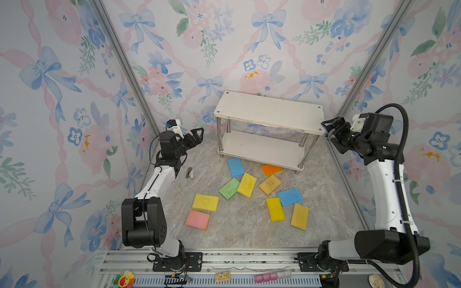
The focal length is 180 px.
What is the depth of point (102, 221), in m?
0.741
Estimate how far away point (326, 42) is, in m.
0.832
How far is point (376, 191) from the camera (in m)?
0.468
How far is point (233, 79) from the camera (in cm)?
96.9
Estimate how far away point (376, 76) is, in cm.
86.5
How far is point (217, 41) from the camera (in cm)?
83.1
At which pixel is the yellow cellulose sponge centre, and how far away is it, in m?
(246, 187), 0.957 m
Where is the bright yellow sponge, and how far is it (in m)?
(275, 206), 0.909 m
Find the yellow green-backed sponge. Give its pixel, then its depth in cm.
(299, 220), 85.3 cm
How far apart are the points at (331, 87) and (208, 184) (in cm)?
87.6
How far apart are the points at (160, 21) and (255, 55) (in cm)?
44.4
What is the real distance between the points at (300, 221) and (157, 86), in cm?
102.5
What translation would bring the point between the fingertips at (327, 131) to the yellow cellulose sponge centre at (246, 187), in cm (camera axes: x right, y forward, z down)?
-31.8, 22.0, 27.1
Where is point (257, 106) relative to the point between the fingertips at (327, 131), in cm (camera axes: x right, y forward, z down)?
-26.6, 14.0, -13.8
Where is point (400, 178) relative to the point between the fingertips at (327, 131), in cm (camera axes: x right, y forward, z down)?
2.6, -29.5, 15.4
